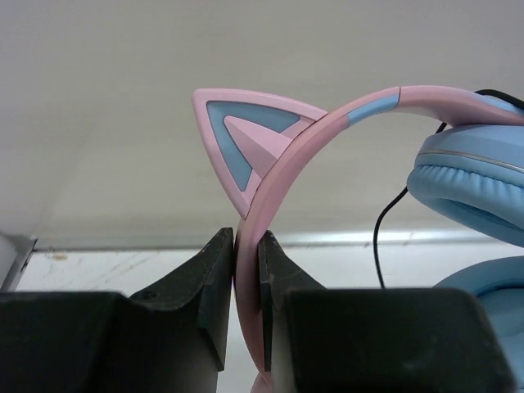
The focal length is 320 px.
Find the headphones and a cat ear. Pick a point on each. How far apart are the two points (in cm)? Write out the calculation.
Headphones: pixel (260, 138), depth: about 13.1 cm
Cat ear: pixel (248, 127), depth: about 13.1 cm
Gap in the image plane: about 0.7 cm
Depth gap = 13.1 - 13.1 = 0.0 cm
Total distance = sqrt(gap in the image plane^2 + depth gap^2) = sqrt(0.7^2 + 0.0^2) = 0.7 cm
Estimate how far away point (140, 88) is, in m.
0.348
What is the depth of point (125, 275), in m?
0.541
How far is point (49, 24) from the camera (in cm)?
29.5
